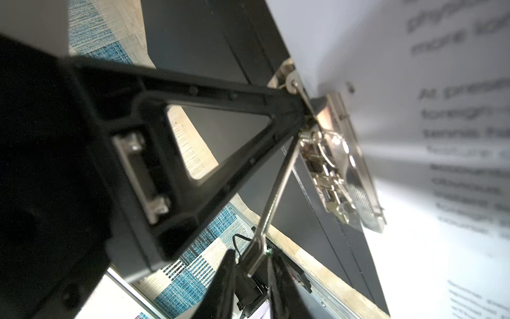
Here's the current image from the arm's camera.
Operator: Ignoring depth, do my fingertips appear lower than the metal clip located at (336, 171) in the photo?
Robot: Yes.
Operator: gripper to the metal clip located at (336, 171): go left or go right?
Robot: My answer: right.
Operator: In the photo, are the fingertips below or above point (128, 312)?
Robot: In the photo, the fingertips are above point (128, 312).
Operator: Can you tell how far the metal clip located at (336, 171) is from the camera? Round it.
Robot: It's roughly 4 inches from the lens.
